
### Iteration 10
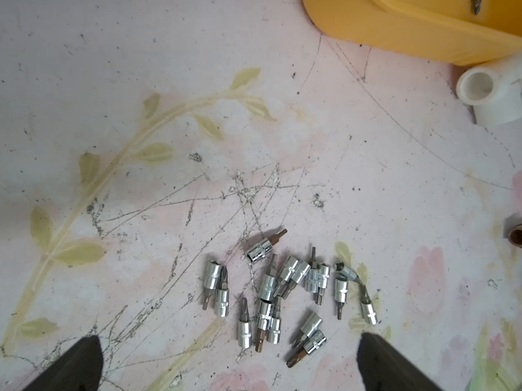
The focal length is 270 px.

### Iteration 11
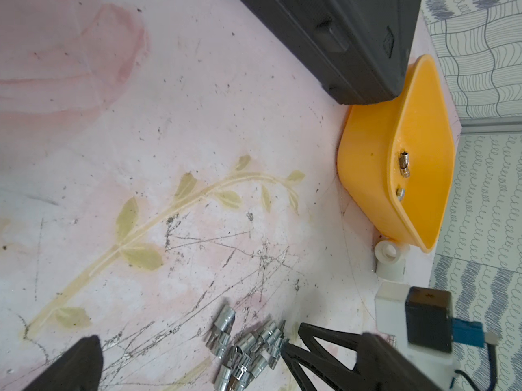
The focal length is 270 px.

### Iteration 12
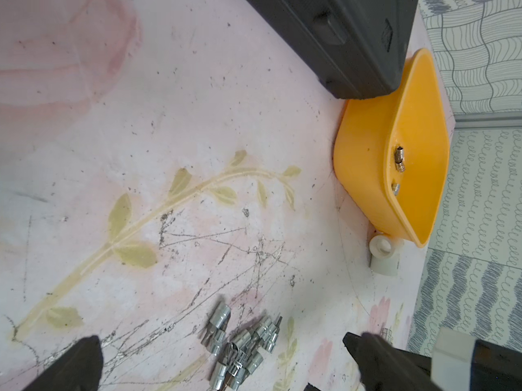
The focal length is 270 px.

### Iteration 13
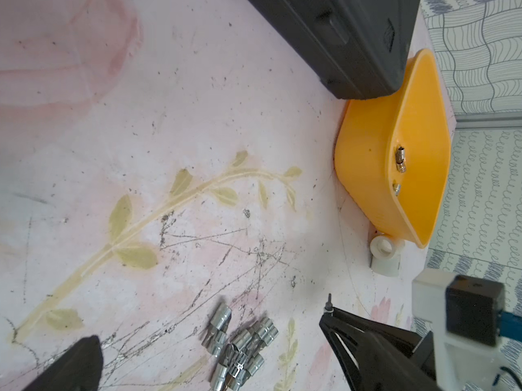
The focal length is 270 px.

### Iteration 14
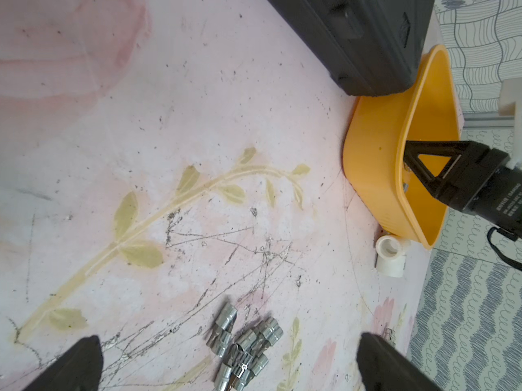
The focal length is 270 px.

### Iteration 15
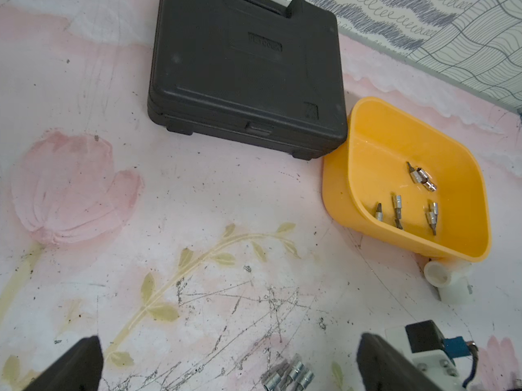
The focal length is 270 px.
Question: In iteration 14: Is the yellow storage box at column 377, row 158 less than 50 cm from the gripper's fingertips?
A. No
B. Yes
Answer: B

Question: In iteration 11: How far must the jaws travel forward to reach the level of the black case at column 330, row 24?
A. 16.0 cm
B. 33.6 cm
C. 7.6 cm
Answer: A

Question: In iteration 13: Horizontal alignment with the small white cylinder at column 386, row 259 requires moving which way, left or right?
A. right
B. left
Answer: A

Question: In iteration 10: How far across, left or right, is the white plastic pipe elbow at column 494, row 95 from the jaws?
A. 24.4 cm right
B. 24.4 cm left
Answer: A

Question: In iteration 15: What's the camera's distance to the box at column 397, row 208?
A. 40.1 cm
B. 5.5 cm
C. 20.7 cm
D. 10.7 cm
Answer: A

